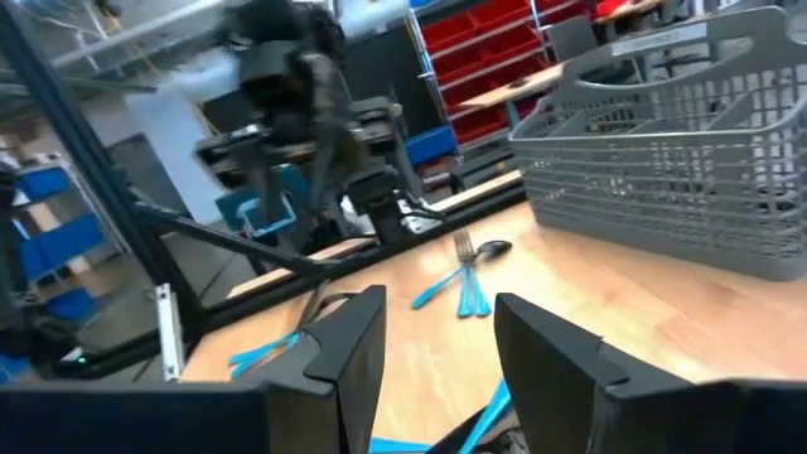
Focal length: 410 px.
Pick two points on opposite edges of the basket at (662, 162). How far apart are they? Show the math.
True size ≈ 21.7 cm
Edges: (658, 32), (658, 252)
Size in the image = 252 - 32 = 220 px
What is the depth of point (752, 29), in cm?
32.6
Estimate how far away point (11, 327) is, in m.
0.623
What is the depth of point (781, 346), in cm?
27.5
